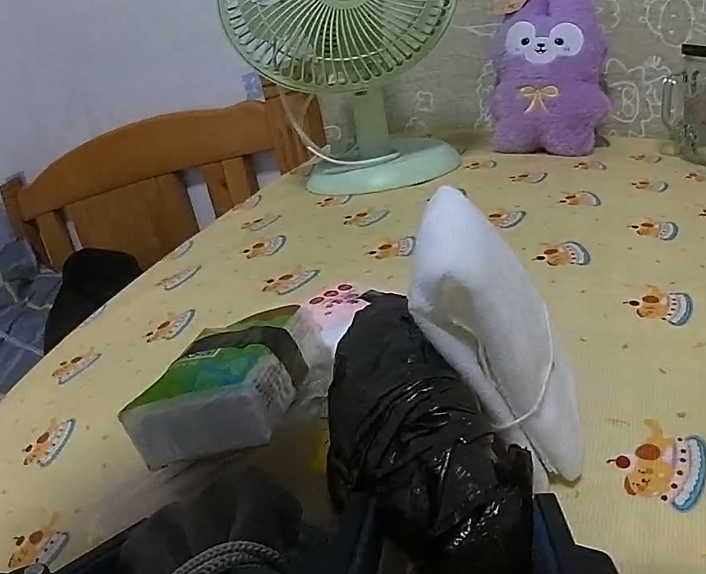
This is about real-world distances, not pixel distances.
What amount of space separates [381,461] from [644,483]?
0.320ft

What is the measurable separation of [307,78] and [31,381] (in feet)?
1.12

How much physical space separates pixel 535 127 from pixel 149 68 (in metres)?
0.69

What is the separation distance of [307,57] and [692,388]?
0.40 meters

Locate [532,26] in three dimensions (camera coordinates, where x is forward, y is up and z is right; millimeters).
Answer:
(519, 319, 191)

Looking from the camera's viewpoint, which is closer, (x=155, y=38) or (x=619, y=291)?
(x=619, y=291)

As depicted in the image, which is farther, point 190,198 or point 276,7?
point 190,198

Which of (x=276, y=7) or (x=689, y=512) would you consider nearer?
(x=689, y=512)

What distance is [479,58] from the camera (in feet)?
2.06

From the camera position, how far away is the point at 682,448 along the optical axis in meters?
0.15

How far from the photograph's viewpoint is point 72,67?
0.89m

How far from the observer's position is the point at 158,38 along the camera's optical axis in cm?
78.7

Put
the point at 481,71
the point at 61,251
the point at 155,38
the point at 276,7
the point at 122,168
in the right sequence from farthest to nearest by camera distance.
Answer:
the point at 61,251 > the point at 122,168 > the point at 155,38 > the point at 481,71 > the point at 276,7

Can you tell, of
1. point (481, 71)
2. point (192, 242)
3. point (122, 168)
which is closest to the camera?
point (192, 242)

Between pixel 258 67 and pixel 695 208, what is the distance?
0.40 meters

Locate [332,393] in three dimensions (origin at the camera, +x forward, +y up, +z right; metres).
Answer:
(0.151, -0.032, -0.006)

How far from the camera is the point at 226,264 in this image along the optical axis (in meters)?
0.41

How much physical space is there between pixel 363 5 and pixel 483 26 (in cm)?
28.3

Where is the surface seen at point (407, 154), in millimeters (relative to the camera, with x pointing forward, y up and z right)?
(541, 145, 55)

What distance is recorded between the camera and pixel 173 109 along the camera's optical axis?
33.30 inches

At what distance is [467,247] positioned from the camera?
135mm

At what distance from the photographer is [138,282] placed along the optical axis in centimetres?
43.3

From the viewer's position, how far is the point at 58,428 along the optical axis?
0.839 feet
